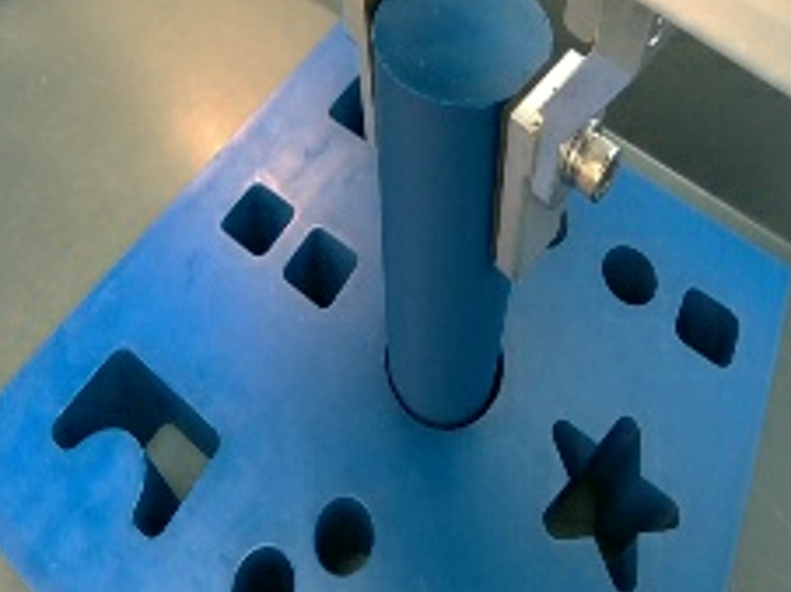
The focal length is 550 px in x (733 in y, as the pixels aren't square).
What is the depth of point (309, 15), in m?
0.362
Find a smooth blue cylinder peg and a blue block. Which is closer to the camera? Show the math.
Smooth blue cylinder peg: pixel (453, 47), depth ≈ 11.6 cm
Blue block: pixel (320, 530), depth ≈ 17.7 cm
Comparison: 11.6 < 17.7
Answer: smooth blue cylinder peg
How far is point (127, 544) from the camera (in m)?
0.166
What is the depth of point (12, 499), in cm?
17.0
